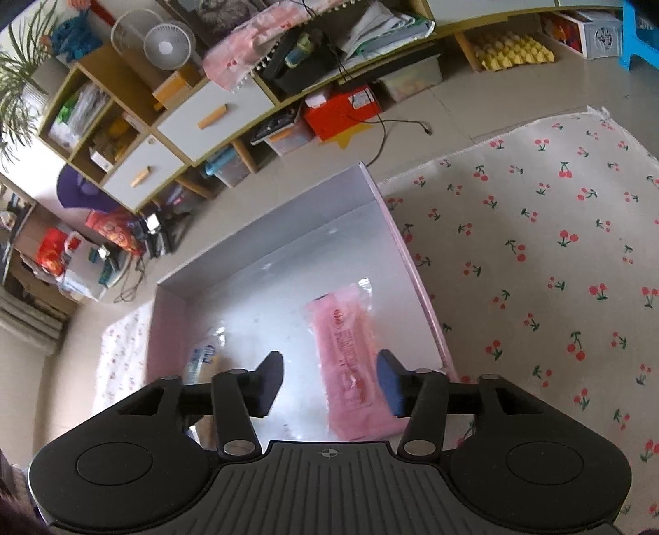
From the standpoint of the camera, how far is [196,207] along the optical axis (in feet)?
3.885

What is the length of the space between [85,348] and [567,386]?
202.4 cm

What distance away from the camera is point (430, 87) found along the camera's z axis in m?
0.817

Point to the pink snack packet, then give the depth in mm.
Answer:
(350, 362), 178 mm

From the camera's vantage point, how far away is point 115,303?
1.291 metres

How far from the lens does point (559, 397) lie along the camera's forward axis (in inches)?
5.16

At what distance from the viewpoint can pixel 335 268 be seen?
25.2 centimetres

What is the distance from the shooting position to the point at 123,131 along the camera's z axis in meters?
0.896

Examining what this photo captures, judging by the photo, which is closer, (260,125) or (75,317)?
(260,125)

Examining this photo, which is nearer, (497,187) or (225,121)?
(497,187)

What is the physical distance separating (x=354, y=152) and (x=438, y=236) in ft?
2.314

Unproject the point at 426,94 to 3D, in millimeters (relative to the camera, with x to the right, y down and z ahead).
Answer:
(308, -608, 814)

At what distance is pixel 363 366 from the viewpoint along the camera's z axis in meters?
0.173

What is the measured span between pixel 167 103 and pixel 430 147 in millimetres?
799

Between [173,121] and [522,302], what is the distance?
1031 millimetres

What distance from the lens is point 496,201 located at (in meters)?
0.207

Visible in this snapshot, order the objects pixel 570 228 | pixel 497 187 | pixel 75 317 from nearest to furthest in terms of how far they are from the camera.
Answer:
pixel 570 228 → pixel 497 187 → pixel 75 317

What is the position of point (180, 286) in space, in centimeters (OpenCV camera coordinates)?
(-16.1, 0.3, 30.2)
